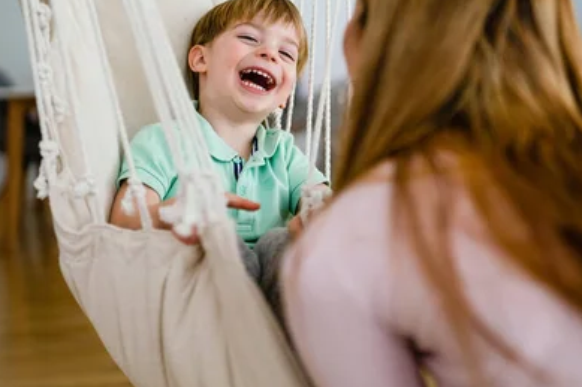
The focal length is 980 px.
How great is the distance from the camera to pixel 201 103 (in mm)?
1292

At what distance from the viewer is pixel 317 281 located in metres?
0.65

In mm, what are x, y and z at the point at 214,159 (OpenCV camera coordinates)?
(-95, -43, 1237)

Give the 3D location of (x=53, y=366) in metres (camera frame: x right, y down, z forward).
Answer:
(-0.50, 0.36, 2.11)

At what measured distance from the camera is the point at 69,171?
1019 mm

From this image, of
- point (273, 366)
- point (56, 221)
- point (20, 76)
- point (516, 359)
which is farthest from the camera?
point (20, 76)

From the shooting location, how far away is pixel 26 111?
3.87 meters

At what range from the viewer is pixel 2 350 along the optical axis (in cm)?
224

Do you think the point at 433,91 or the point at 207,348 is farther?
the point at 207,348

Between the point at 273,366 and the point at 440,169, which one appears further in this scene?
the point at 273,366

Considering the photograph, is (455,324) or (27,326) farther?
(27,326)

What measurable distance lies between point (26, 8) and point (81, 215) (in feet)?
0.77

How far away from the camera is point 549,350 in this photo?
619 millimetres

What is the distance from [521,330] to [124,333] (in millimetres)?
414

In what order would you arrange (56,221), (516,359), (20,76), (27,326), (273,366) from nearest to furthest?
(516,359), (273,366), (56,221), (27,326), (20,76)

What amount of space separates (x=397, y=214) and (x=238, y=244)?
0.79 ft

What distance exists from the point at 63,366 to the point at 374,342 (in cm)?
157

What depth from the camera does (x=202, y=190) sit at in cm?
82

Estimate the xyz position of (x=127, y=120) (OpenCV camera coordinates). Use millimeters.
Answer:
(-208, -94, 1266)

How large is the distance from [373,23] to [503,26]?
0.10 meters

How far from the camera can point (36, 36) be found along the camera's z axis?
106cm

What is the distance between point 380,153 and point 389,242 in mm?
90

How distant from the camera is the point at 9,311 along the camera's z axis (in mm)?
2624
